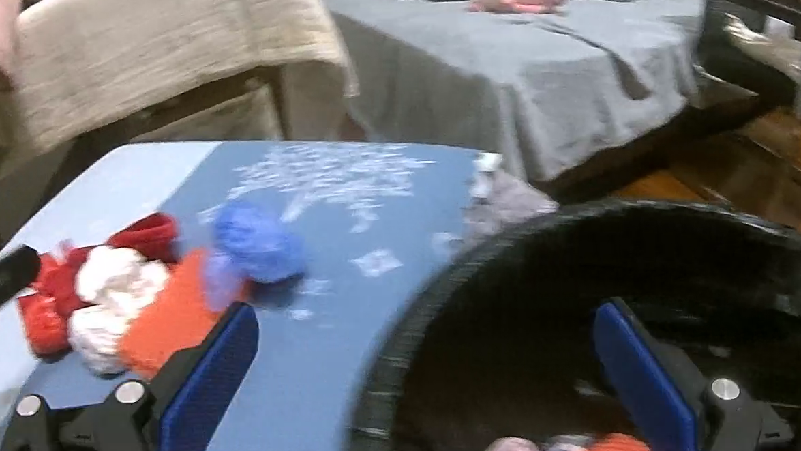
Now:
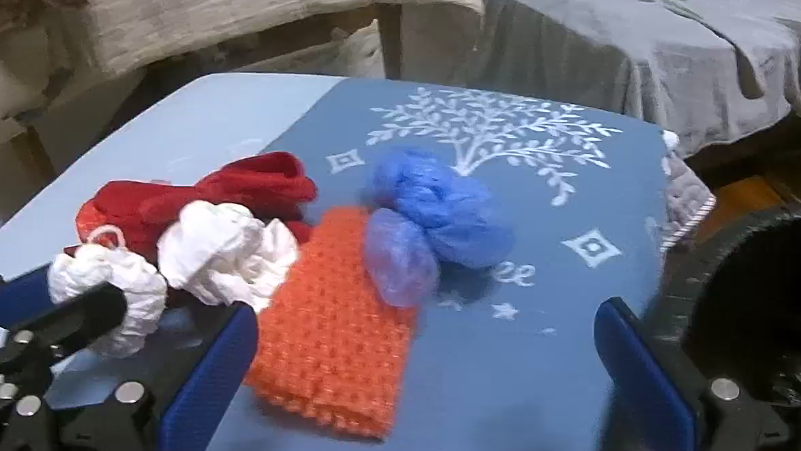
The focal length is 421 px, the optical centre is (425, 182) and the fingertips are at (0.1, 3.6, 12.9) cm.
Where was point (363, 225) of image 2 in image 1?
[202, 259]
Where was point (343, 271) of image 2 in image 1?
[190, 290]
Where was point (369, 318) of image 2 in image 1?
[200, 321]
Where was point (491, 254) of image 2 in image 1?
[275, 272]
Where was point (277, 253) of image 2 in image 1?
[153, 281]
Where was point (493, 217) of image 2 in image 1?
[278, 246]
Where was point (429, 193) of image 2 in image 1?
[239, 234]
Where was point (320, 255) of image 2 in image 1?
[176, 282]
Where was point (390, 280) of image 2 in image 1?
[211, 294]
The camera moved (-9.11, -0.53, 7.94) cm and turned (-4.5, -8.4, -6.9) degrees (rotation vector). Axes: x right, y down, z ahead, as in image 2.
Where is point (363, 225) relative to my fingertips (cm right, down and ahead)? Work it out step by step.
Same point in image 1: (202, 259)
Lens distortion: too large to triangulate
Depth by eye ~ 22.9 cm
Right of the camera = (x - centre x) * depth / focal length = (363 - 425) * 22.9 / 421 = -3.4 cm
Down from the camera = (y - centre y) * depth / focal length = (225 - 182) * 22.9 / 421 = 2.3 cm
Offset = (right, down, depth) - fingertips = (-3.4, 2.3, 22.9) - (0.1, 3.6, 12.9) = (-3.5, -1.3, 10.0) cm
Between the fingers? no
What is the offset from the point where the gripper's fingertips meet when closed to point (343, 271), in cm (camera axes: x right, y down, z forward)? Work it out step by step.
Same point in image 1: (190, 290)
Lens distortion: too large to triangulate
Depth by eye ~ 19.8 cm
Right of the camera ~ -4.0 cm
Down from the camera ~ 4.3 cm
Offset = (right, down, depth) - fingertips = (-4.0, 4.3, 19.8) - (0.1, 3.6, 12.9) = (-4.1, 0.7, 6.9) cm
Between the fingers? no
